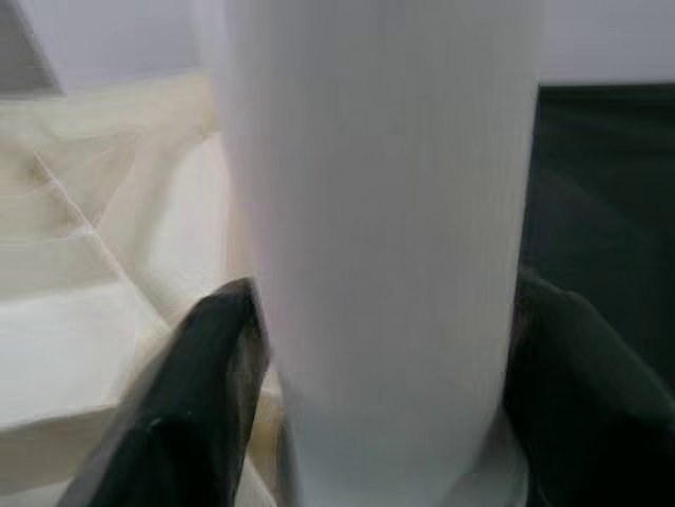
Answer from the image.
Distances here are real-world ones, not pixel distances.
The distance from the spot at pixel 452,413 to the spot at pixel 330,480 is 0.024 meters.
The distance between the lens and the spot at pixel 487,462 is 0.067 meters.
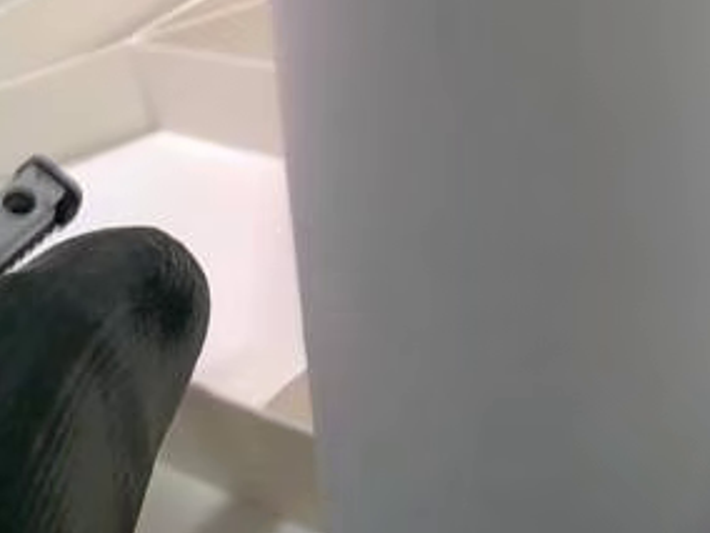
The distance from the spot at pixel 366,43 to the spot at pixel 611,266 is 0.020 meters.
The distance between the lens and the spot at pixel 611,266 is 0.061 meters.
